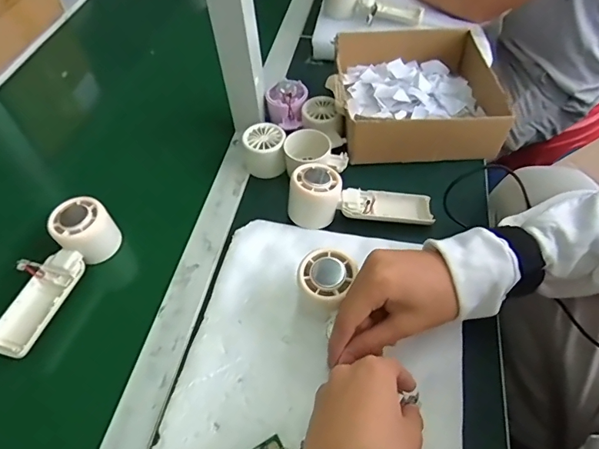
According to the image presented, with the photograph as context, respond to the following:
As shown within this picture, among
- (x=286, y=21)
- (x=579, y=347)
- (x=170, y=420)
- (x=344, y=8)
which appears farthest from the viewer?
(x=286, y=21)

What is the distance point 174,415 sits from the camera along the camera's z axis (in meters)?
0.381

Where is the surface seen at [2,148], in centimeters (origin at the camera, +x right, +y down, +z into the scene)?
(-47.4, -12.1, 73.4)

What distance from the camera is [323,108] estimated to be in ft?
1.866

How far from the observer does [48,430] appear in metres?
0.718

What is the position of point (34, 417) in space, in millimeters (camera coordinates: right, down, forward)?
(-412, 301, 714)

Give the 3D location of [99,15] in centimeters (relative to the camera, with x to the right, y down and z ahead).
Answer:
(-45.1, -47.2, 102.5)

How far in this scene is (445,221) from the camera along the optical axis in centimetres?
49.5

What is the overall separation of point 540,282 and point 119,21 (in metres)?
1.056

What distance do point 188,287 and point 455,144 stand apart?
360mm

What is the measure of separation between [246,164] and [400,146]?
7.66 inches

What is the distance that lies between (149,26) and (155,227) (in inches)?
21.19

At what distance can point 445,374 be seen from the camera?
1.299ft

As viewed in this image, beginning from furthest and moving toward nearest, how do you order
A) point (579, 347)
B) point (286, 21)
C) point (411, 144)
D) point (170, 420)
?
1. point (286, 21)
2. point (411, 144)
3. point (579, 347)
4. point (170, 420)

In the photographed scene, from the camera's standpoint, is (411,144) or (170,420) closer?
(170,420)

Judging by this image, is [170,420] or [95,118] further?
[95,118]

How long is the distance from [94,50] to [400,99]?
2.670ft

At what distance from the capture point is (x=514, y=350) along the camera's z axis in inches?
21.59

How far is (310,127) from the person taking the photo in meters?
0.566

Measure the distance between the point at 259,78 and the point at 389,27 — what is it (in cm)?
26.8

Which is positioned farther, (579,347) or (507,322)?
(507,322)

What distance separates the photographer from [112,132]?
794 millimetres

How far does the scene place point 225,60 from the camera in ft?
1.745
